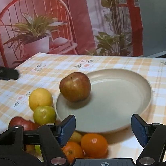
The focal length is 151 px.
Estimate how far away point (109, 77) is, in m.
0.37
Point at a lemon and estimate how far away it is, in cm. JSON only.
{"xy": [40, 98], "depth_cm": 29.0}
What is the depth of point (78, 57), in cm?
55.9
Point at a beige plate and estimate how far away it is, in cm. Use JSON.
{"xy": [120, 98], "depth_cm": 31.3}
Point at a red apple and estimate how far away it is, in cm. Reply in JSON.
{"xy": [75, 86], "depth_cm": 29.4}
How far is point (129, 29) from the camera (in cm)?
96.9
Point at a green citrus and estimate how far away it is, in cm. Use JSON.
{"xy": [45, 114], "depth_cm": 25.6}
